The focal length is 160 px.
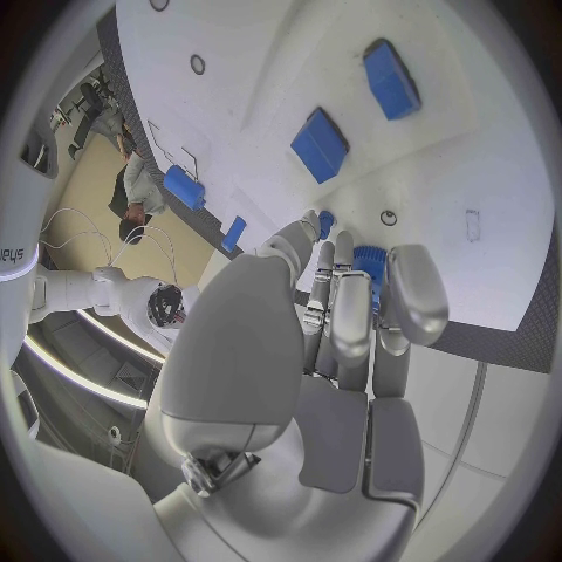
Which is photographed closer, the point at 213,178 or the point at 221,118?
the point at 221,118

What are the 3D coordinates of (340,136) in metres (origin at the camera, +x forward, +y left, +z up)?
(0.060, -0.026, 0.055)

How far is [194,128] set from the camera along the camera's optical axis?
105mm

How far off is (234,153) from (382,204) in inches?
4.63

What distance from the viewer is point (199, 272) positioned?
141.6 centimetres

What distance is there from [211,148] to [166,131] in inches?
1.88

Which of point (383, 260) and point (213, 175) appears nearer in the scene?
point (383, 260)

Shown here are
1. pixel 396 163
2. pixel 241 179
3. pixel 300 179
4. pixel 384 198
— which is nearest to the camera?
pixel 396 163

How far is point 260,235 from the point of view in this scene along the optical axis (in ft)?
0.677

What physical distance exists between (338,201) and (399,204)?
42mm

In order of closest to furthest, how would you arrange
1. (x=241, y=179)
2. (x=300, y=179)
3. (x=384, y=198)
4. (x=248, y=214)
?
(x=384, y=198) < (x=300, y=179) < (x=241, y=179) < (x=248, y=214)

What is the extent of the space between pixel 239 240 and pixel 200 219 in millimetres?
195

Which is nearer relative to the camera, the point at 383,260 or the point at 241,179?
the point at 383,260

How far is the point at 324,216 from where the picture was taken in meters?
0.119

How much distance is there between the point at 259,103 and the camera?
0.224ft

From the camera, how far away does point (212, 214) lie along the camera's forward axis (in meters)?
0.300

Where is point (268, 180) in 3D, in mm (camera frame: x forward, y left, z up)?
(123, 13, 68)

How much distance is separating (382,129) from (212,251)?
5.200 feet

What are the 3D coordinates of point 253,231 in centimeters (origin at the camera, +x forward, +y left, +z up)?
(20.5, 4.1, 5.5)

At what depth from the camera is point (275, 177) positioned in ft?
0.375

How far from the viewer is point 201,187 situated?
0.641ft

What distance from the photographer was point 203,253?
1397mm
